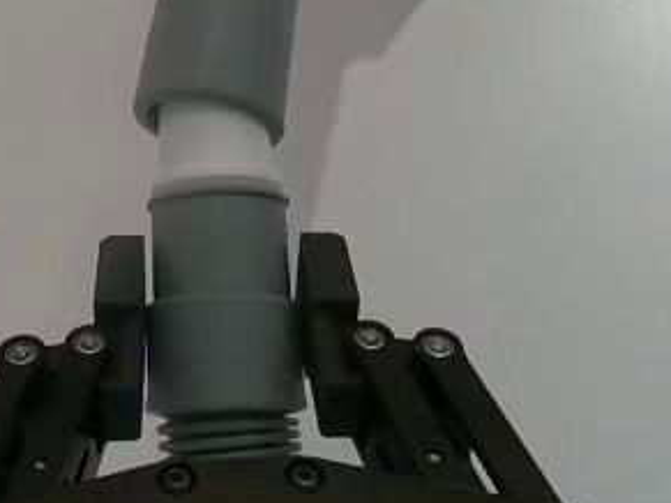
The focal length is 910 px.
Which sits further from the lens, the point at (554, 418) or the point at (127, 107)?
the point at (127, 107)
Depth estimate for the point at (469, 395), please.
~5.5 in
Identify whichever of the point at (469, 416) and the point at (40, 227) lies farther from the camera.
the point at (40, 227)
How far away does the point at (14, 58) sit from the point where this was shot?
~13.9 in
